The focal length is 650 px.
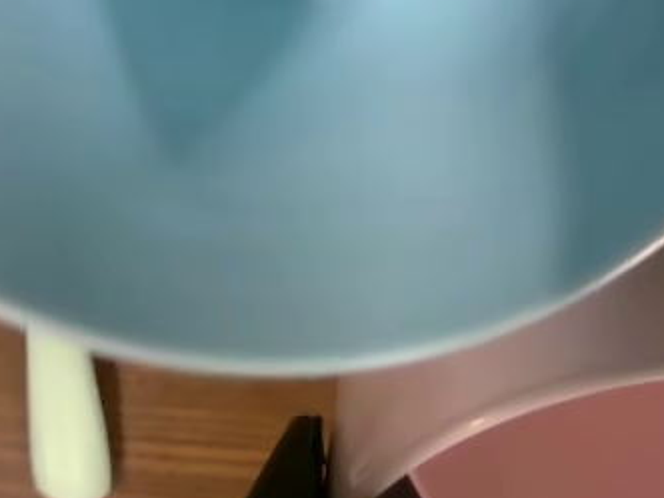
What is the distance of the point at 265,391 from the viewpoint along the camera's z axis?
0.18 metres

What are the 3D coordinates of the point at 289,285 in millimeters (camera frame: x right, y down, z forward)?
(-4, 3, 62)

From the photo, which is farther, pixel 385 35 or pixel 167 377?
pixel 167 377

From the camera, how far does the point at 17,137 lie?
2.40 inches

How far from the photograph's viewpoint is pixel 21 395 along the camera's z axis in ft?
0.59

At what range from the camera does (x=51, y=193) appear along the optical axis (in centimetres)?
6.1

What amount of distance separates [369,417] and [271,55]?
0.177 ft

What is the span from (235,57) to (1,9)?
0.03 meters

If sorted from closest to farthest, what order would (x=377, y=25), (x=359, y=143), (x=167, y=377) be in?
(x=359, y=143) → (x=377, y=25) → (x=167, y=377)

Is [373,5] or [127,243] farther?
[373,5]

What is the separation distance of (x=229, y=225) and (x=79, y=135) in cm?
1.8

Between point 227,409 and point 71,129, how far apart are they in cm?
13.1

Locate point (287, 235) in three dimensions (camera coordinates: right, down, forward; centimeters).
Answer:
(-0.5, -0.2, 6.6)

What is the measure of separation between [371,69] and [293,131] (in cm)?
1.6

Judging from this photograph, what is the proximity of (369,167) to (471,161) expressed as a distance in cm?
1.2

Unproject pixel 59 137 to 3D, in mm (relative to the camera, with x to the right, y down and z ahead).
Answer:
(-27, -11, 65)

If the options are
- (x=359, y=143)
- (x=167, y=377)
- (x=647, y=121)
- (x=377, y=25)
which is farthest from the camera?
(x=167, y=377)

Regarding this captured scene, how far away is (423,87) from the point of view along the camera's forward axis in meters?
0.08

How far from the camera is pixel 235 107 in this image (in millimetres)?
83

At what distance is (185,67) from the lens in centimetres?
8.4

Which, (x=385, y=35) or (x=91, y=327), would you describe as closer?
(x=91, y=327)

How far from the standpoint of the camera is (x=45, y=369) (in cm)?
16.4

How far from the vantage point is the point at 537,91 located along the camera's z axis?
6.1cm
